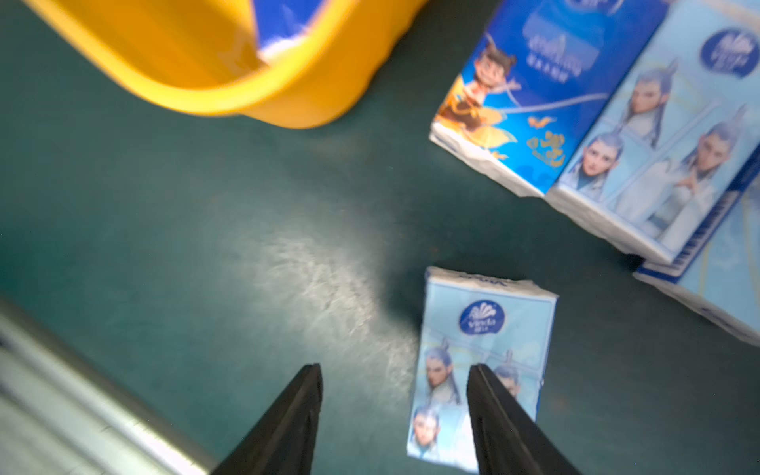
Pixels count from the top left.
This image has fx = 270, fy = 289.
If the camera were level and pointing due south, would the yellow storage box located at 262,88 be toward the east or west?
east
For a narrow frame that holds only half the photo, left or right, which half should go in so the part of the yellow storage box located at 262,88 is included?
left
